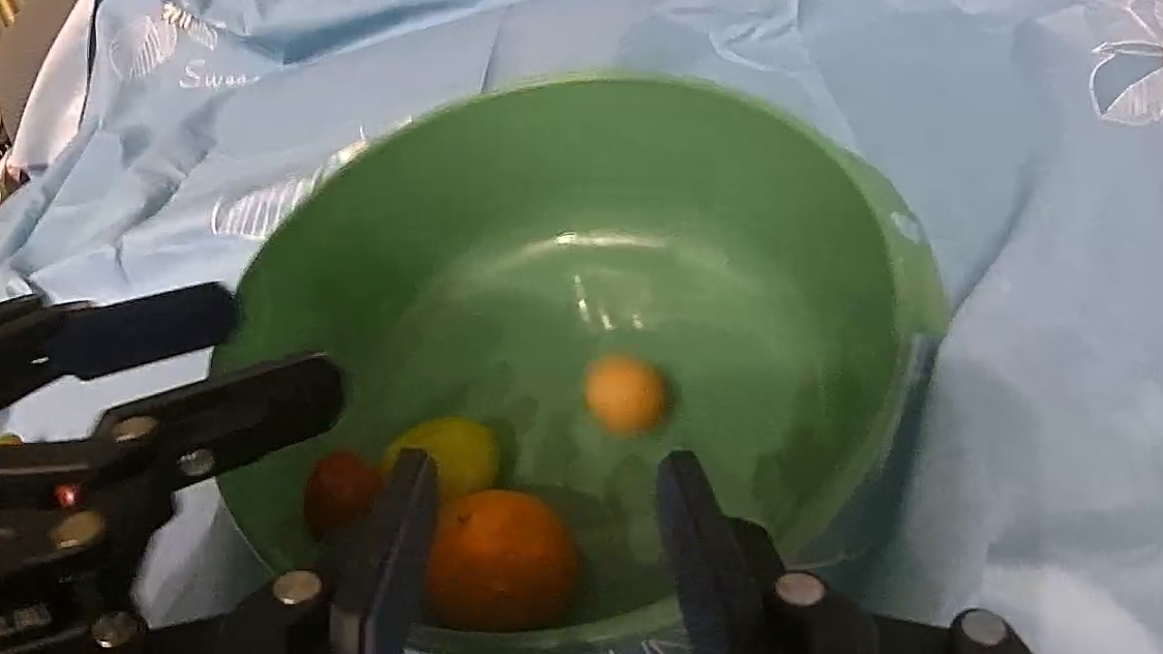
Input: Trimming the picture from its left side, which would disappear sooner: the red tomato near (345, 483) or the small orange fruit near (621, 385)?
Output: The red tomato.
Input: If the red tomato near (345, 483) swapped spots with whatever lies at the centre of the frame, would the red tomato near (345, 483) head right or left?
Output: Right.
